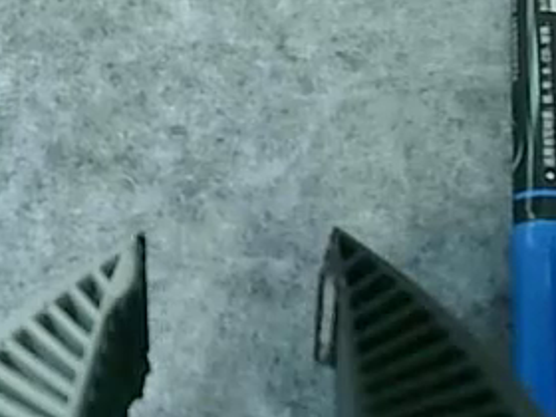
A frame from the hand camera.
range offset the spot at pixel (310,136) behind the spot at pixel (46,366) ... 2.8 inches.
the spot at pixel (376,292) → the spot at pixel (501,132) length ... 2.4 inches.
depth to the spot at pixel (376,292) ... 4.9 inches.
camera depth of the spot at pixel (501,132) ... 6.7 inches.
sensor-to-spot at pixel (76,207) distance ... 6.7 inches.
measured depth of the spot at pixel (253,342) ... 6.4 inches.
